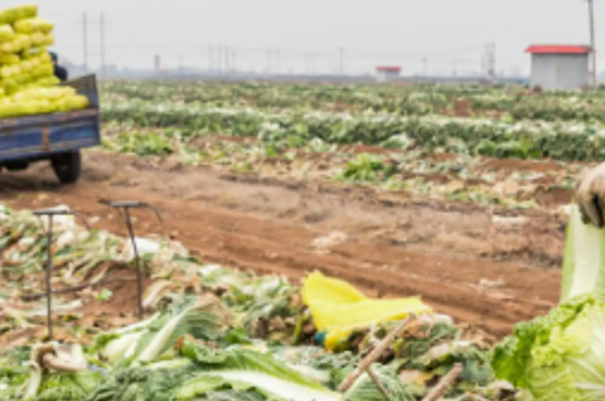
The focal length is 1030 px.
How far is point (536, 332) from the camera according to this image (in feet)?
7.13

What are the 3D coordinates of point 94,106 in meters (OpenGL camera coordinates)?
(-3.08, 1.41, -16.12)

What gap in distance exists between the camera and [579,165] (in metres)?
17.9

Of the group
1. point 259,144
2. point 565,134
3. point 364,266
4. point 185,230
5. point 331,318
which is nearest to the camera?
point 331,318

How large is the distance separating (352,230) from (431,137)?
985 centimetres

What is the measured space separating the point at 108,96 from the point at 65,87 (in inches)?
1178

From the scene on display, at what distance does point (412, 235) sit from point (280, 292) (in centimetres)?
543

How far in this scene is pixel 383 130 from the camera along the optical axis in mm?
23843

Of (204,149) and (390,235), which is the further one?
(204,149)

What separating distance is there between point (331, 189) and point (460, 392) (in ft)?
37.3

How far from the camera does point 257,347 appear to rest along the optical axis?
4.25 meters

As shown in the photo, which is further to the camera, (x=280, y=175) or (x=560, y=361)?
(x=280, y=175)

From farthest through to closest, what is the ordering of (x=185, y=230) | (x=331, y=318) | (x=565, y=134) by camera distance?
(x=565, y=134) > (x=185, y=230) > (x=331, y=318)

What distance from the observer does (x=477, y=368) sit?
16.1 ft

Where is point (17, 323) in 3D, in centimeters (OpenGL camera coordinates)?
(-216, -95, -828)

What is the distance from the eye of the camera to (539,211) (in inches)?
531

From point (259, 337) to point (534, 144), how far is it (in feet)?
49.2

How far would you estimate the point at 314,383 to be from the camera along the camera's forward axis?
3.99 m

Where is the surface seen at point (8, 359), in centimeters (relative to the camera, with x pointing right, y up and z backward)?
(-183, -100, -678)

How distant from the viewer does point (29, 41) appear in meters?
16.0

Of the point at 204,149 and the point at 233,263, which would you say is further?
the point at 204,149

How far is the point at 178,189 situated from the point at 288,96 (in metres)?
35.6

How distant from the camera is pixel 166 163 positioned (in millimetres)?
20380
